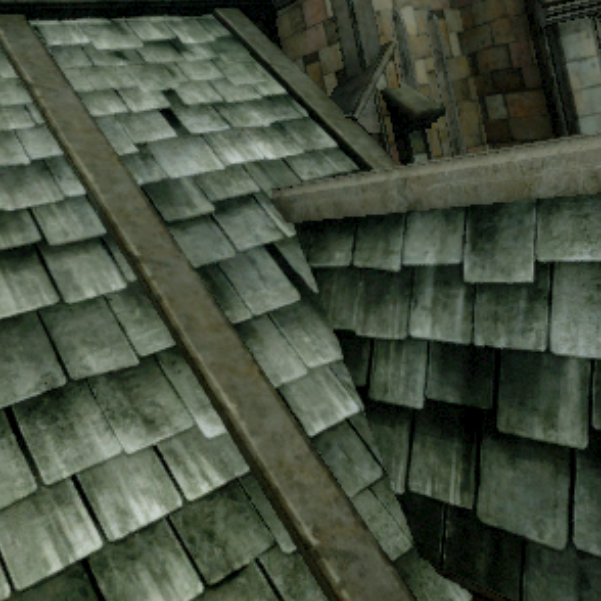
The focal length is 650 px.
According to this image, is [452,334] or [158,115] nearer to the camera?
[452,334]

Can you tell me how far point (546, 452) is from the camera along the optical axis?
218 inches

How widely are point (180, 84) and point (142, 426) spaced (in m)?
5.49

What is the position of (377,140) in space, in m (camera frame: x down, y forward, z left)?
(-2.60, 10.51, -1.21)

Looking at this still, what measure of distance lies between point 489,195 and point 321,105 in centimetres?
474

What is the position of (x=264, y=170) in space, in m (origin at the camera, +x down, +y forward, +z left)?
(-1.76, 8.71, 0.49)

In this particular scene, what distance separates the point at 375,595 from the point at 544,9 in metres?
9.10

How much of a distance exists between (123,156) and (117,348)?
9.23 ft

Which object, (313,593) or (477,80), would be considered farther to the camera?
(477,80)

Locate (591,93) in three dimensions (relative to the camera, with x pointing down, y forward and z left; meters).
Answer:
(-3.42, 10.95, -4.67)

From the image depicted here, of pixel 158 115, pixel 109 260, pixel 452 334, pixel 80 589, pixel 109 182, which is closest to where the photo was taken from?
pixel 80 589

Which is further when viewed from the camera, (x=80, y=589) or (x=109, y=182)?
(x=109, y=182)

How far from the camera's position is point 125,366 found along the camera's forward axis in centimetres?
610

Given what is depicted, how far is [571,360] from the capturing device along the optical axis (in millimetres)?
5465

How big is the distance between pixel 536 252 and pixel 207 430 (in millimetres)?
3193

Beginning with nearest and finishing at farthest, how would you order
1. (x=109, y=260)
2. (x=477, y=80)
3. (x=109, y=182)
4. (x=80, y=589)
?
(x=80, y=589) → (x=109, y=260) → (x=109, y=182) → (x=477, y=80)

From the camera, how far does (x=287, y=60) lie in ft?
35.0

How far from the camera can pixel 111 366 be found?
603 cm

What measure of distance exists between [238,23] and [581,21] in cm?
562

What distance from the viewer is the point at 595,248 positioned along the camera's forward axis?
542 cm

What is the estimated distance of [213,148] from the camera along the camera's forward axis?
8.60m

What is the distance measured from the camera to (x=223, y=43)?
10.5 metres

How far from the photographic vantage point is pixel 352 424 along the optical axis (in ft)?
22.2
